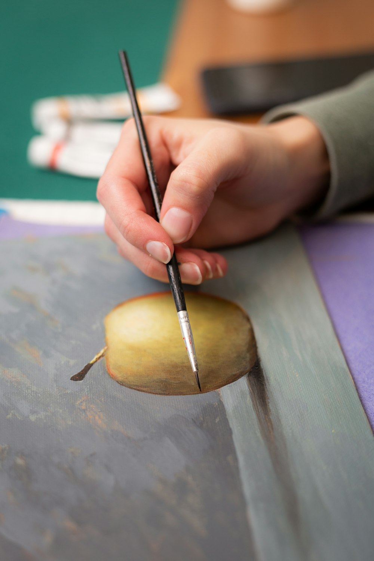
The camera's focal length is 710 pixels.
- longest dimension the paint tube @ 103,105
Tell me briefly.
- close to 10.3 centimeters
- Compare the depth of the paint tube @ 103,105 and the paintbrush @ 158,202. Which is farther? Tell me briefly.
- The paint tube is the farther one.
